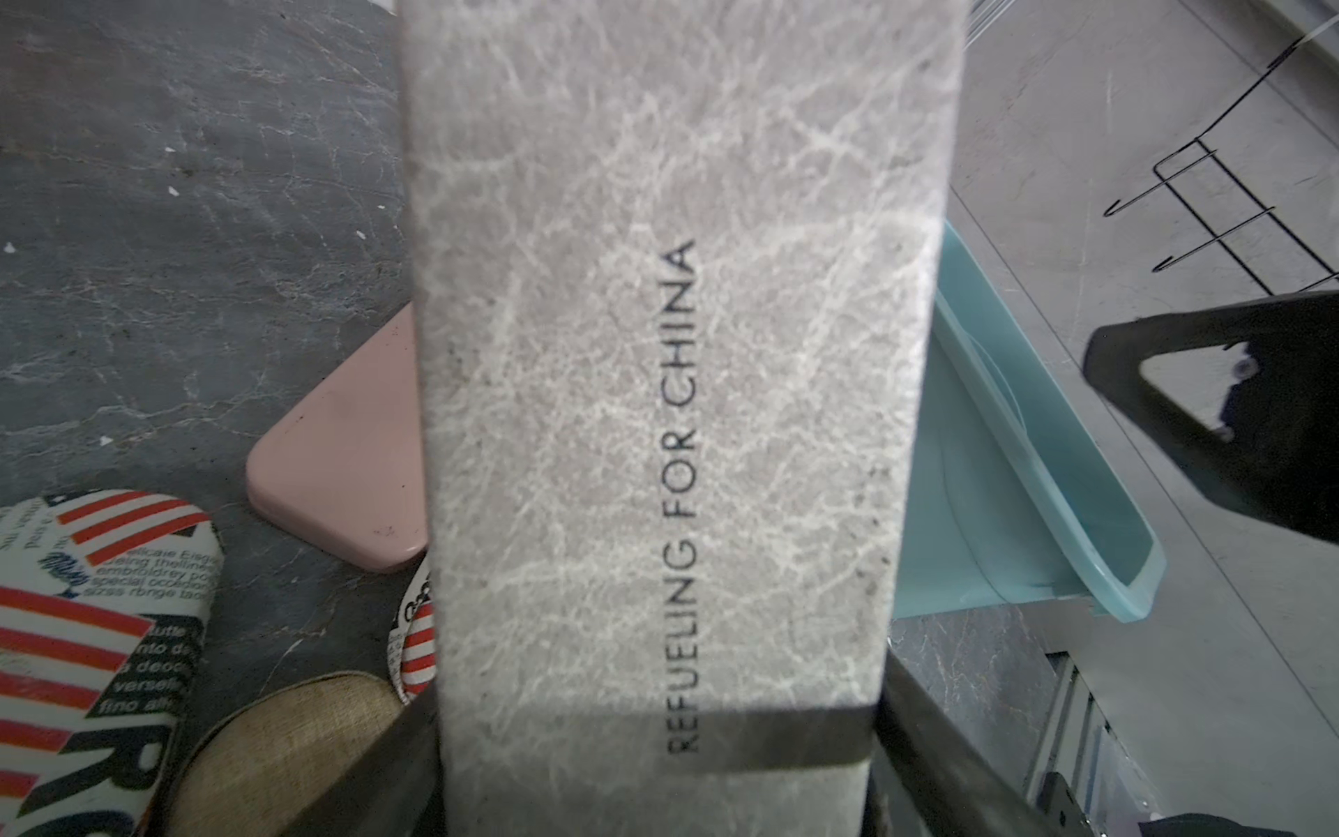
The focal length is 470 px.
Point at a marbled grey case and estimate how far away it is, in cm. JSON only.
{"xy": [681, 169], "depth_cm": 5.4}
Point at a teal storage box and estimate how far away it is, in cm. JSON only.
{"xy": [1025, 524], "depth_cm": 23.7}
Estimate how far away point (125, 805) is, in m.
0.113
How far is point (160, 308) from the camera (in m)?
0.193
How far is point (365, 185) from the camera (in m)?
0.283
